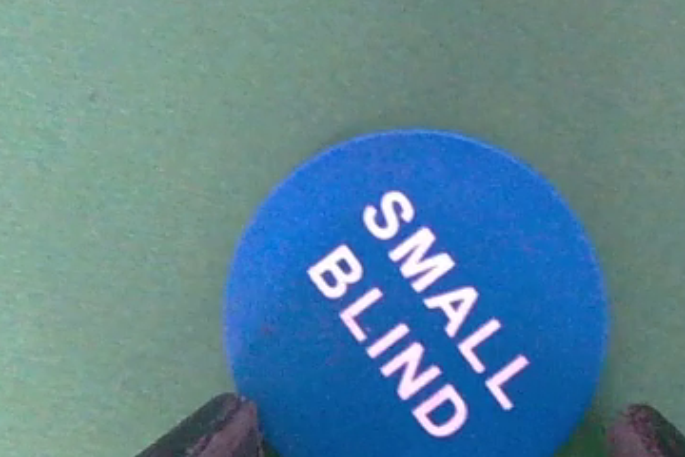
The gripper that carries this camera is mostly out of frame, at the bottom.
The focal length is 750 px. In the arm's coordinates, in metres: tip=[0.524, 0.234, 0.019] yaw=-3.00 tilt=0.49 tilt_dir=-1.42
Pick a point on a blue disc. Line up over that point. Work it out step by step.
Blue disc: pixel (415, 318)
Where the gripper would land: (441, 442)
Gap right in the picture ≈ -0.004 m
Gap up in the picture ≈ 0.016 m
Picture right, in the arm's axes = (cos(yaw), sin(yaw)) = (cos(-3.00), sin(-3.00)) = (-0.990, -0.141)
Picture up, in the arm's axes = (-sin(yaw), cos(yaw)) = (0.141, -0.990)
Move = gap right × picture right + gap up × picture up = -0.004 × (-0.990, -0.141) + 0.016 × (0.141, -0.990) = (0.006, -0.015) m
Target = tip + move = (0.524, 0.234) + (0.006, -0.015) = (0.530, 0.219) m
Length of the move = √(0.006² + (-0.015)²) = 0.016 m
Lined up already (within 0.02 m)? 0.016 < 0.02, so yes
